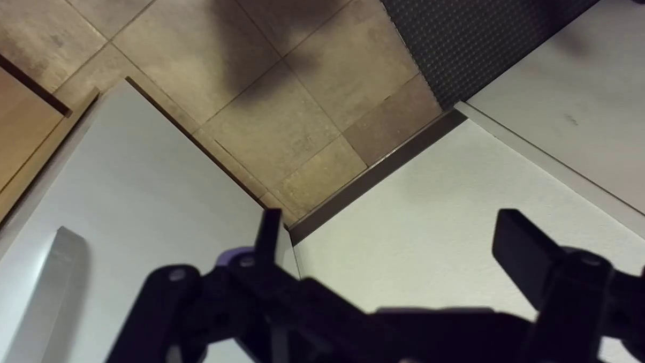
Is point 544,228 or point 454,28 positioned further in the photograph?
point 454,28

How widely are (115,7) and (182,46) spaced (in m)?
0.189

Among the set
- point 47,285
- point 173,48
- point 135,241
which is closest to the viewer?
point 47,285

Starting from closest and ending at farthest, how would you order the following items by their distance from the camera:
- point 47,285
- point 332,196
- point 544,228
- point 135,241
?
point 47,285 → point 135,241 → point 544,228 → point 332,196

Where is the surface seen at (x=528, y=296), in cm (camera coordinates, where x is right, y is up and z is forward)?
(7.2, -4.0, 13.8)

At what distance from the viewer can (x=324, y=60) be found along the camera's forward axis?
1.294 metres

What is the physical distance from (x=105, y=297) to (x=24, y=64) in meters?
0.864

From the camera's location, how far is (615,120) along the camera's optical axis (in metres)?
1.087

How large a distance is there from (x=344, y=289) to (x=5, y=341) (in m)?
0.933

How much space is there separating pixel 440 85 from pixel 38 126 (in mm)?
1259

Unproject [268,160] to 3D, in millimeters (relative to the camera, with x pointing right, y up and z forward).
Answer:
(-198, 75, 1429)

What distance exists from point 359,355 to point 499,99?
4.973 ft

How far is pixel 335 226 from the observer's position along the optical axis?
1460mm

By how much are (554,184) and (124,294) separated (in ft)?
3.456

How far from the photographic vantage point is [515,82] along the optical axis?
1.425m

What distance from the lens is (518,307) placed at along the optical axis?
91.0 cm

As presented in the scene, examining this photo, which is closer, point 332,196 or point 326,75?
point 326,75

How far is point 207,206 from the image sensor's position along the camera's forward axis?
3.429 ft

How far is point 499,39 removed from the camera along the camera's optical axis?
4.685 feet

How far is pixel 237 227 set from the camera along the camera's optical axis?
112.6 centimetres

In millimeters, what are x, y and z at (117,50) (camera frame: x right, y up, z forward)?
(-583, 372, 1113)

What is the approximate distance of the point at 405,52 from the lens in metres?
1.358

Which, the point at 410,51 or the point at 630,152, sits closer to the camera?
the point at 630,152
